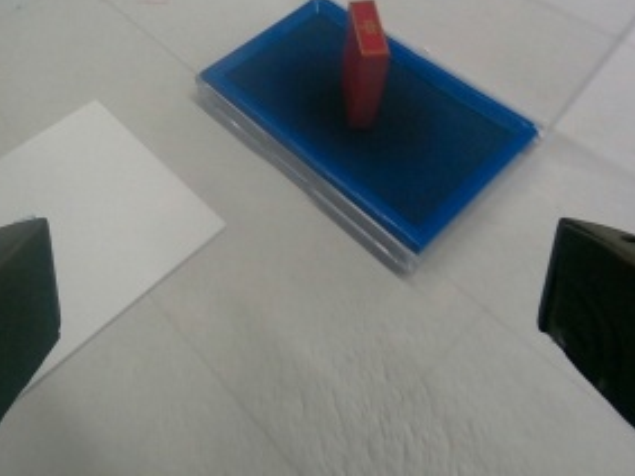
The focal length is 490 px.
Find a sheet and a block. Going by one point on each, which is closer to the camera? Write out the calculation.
Sheet: pixel (108, 203), depth ~ 22.2 cm
Block: pixel (364, 61), depth ~ 18.2 cm
Compare the depths: 18.2 < 22.2
Closer to the camera: block
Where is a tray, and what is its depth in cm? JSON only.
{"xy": [452, 162], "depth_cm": 20.3}
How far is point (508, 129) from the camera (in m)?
0.210
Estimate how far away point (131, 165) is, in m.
0.232
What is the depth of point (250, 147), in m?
0.233
